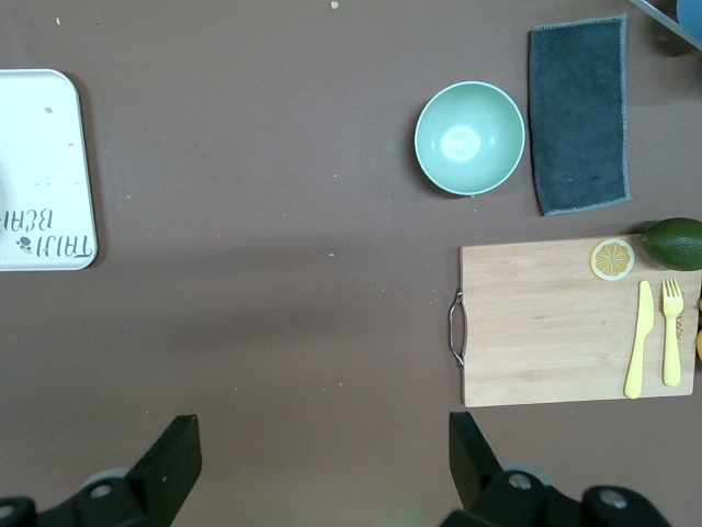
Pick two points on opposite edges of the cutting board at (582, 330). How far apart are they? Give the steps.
Actual size ≈ 23.7 cm
Edges: (577, 240), (586, 400)
Size in pixels = sqrt((586 - 577)^2 + (400 - 240)^2) = 160 px
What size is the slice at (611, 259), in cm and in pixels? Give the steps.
Actual size ≈ 6.0 cm
Edges: (590, 259), (634, 259)
Size in pixels = 634 - 590 = 44 px
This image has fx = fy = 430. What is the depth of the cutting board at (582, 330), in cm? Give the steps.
Distance from the camera = focal length * actual size / size in pixels = 430 * 23.7 / 160 = 63.7 cm
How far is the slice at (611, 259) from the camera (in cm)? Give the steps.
Distance from the camera = focal length * actual size / size in pixels = 430 * 6.0 / 44 = 58.6 cm
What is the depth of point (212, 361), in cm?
62.4
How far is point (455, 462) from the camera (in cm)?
14.0
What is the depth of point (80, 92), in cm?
56.1
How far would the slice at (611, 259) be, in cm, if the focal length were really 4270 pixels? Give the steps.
Distance from the camera = focal length * actual size / size in pixels = 4270 * 6.0 / 44 = 582.3 cm
